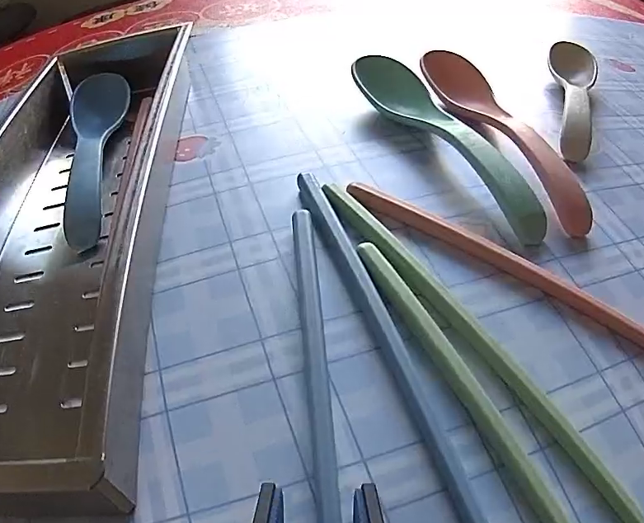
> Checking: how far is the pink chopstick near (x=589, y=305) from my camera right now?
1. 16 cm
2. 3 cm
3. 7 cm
1
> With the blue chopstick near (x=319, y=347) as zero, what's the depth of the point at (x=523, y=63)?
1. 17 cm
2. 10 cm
1
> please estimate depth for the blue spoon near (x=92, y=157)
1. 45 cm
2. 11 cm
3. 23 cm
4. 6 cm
3
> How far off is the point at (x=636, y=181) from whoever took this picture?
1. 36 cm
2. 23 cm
2
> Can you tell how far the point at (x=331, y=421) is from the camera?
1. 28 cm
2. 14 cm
2
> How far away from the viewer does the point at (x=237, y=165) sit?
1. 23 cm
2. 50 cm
1
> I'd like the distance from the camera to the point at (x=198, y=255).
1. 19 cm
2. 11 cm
1
